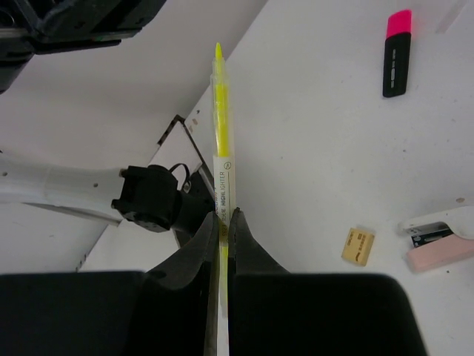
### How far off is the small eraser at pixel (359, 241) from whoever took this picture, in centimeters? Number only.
28.6

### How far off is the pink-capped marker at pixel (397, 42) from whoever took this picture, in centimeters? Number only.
32.5

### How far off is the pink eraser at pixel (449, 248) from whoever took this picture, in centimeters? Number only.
22.1

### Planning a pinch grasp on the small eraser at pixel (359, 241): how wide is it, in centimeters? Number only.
2.3

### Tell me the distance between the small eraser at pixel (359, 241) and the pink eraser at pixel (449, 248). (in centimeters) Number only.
7.8

